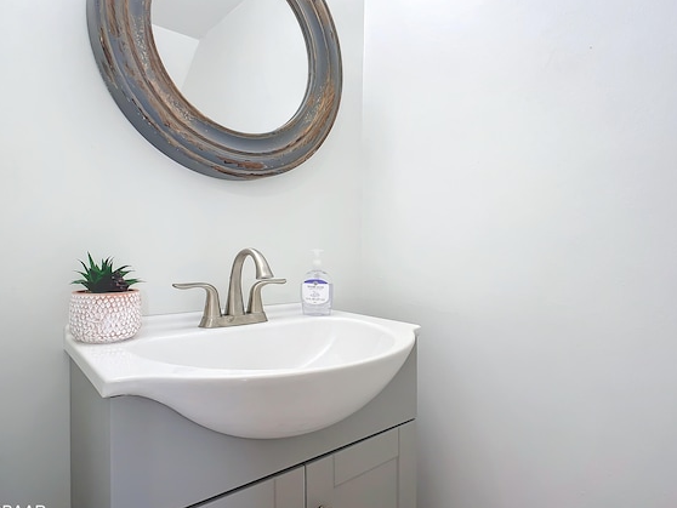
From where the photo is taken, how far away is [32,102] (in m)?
0.76

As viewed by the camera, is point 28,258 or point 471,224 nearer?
point 28,258

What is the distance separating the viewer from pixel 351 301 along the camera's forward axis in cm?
133

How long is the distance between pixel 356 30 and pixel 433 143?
514mm

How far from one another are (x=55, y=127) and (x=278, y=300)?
65 centimetres

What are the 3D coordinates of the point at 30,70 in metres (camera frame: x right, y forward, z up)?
(-0.60, 0.76, 0.36)

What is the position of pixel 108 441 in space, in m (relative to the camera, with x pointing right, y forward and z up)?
(-0.32, 0.55, -0.26)

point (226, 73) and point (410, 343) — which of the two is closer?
point (410, 343)

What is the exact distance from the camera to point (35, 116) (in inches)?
30.2

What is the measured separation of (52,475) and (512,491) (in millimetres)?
1009

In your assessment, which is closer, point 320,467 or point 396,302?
point 320,467

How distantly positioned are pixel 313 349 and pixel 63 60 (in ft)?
2.74

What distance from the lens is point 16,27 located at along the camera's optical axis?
0.75 m

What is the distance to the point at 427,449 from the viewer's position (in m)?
1.17

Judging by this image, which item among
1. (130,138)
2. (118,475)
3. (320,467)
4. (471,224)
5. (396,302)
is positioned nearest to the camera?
(118,475)

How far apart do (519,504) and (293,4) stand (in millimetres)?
1410

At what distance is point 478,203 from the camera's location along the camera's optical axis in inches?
41.1

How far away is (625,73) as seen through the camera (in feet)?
2.68

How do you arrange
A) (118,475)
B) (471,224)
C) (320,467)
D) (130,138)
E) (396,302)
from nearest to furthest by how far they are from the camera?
(118,475) < (320,467) < (130,138) < (471,224) < (396,302)

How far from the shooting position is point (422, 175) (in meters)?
1.17

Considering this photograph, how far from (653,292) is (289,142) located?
2.88ft

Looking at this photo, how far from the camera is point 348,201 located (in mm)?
1319

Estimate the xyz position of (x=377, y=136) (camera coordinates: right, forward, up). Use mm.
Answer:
(126, 1305, 380)
